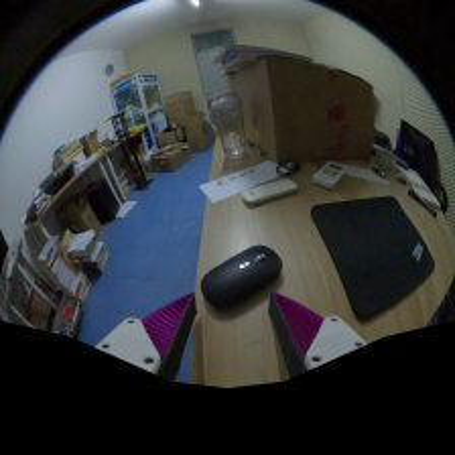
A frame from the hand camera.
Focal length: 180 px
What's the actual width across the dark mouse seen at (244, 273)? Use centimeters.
5 cm
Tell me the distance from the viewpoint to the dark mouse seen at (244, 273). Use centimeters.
About 19 cm from the camera.
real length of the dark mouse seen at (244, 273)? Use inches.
I make the dark mouse seen at (244, 273) about 4 in.
